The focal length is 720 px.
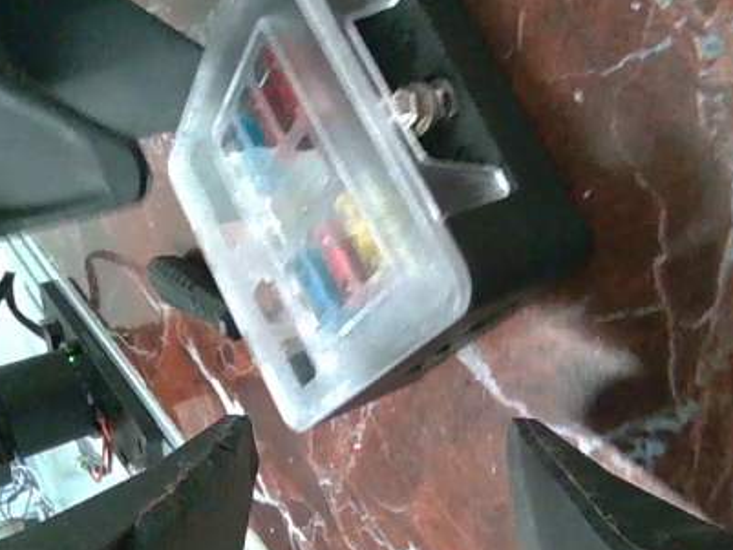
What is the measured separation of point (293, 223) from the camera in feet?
0.514

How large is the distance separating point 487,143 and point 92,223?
1.149ft

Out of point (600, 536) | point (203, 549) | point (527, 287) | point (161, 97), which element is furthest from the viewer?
point (161, 97)

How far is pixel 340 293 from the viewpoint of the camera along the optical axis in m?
0.148

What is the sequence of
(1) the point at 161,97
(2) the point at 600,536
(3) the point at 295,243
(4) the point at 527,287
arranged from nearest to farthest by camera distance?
1. (2) the point at 600,536
2. (4) the point at 527,287
3. (3) the point at 295,243
4. (1) the point at 161,97

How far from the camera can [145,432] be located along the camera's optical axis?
1.352 feet

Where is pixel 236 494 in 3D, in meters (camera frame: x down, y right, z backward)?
(0.041, -0.024, -0.133)

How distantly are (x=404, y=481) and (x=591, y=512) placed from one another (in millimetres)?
132

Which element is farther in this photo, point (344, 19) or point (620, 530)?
point (344, 19)

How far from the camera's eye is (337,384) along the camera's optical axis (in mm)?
155

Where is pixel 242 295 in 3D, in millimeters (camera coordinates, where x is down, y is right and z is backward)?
(5, -31, -181)

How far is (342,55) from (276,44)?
21 mm

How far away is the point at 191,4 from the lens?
0.819 ft

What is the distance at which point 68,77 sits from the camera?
0.685 ft

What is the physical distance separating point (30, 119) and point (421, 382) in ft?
0.367

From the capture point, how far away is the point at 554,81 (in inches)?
5.38

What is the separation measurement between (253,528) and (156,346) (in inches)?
4.41

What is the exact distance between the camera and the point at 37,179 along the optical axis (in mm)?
153

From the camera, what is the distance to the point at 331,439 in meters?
0.245

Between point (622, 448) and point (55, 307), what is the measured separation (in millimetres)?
457

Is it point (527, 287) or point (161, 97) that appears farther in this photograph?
point (161, 97)

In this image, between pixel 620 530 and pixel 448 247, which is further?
pixel 448 247

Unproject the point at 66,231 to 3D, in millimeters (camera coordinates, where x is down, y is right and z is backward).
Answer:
(-28, -198, -482)
